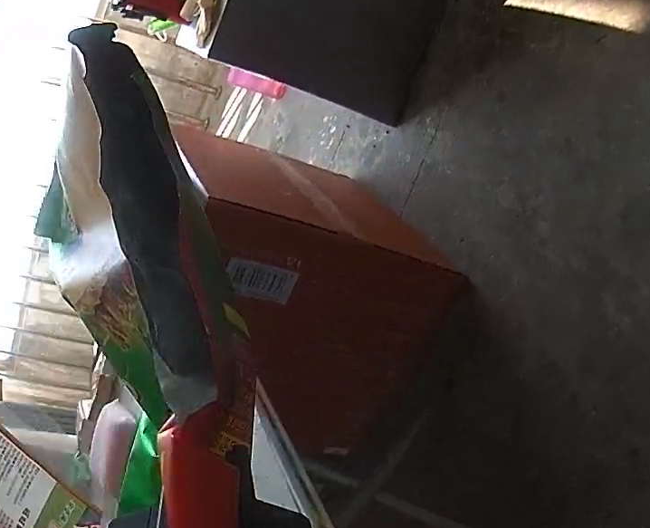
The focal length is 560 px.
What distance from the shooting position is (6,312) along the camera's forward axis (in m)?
2.323

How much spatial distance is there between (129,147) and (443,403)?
32.38 inches

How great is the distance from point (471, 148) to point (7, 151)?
75.80 inches

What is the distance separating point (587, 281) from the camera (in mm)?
669

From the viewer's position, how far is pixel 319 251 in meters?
0.750

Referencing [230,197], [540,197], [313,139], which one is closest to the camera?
[230,197]

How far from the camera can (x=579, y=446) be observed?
2.023 feet

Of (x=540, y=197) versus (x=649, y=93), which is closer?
(x=649, y=93)

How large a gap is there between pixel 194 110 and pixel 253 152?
1.405m

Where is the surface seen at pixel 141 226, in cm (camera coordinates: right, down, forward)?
(-2.8, -0.6, 8.2)

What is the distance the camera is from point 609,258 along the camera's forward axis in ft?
2.128

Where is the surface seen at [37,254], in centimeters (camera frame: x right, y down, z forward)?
(-127.2, -6.8, 226.2)

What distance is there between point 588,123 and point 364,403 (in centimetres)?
57.2

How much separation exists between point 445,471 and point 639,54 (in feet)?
2.175

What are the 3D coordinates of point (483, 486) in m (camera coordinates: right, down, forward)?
(0.236, 0.300, 0.722)

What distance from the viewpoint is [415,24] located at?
1034 mm

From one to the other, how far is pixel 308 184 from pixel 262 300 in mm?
284

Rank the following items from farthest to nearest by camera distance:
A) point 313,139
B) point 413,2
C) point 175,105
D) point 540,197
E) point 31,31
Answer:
1. point 175,105
2. point 31,31
3. point 313,139
4. point 413,2
5. point 540,197

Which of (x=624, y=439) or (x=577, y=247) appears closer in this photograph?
(x=624, y=439)

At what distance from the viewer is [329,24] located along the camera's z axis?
38.38 inches

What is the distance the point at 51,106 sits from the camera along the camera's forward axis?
2.018 m

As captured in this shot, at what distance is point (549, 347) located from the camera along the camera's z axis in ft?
2.295

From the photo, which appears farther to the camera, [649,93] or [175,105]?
[175,105]
